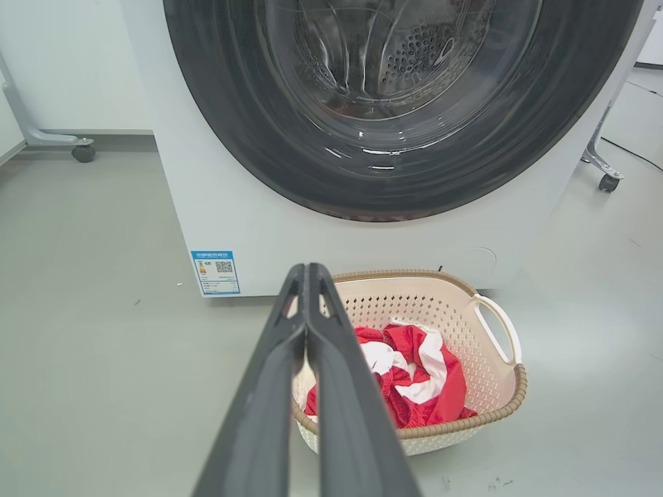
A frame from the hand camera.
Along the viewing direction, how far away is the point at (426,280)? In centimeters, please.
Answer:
53.9 centimeters
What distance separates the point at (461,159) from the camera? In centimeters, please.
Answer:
48.5 centimeters
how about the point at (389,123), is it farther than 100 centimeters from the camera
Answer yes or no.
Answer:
no
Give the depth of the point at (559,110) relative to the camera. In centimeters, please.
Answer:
44.4 centimeters
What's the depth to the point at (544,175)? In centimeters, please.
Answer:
53.1 centimeters
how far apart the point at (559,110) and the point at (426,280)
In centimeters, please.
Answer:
27.8 centimeters
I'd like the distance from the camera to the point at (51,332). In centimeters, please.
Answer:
54.1 centimeters
